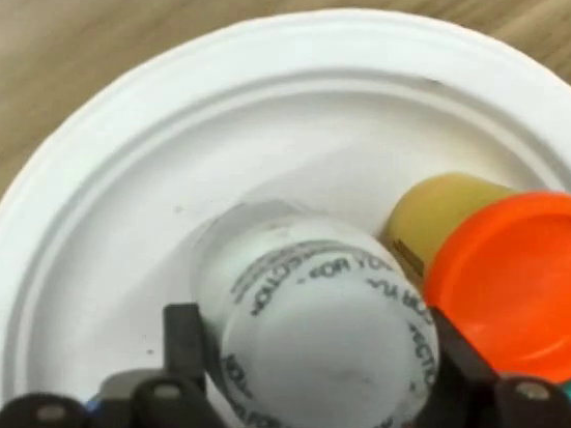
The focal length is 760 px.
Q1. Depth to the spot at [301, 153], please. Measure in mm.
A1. Maybe 230 mm.

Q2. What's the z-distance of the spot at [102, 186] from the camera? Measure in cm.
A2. 20.9 cm or so.

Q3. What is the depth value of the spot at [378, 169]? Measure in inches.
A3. Maybe 9.3 in.

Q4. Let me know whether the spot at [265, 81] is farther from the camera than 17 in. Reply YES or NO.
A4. NO

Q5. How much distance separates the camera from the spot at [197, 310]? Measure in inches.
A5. I'd estimate 6.2 in.

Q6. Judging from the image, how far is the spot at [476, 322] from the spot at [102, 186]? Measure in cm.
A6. Roughly 10.5 cm in a straight line.

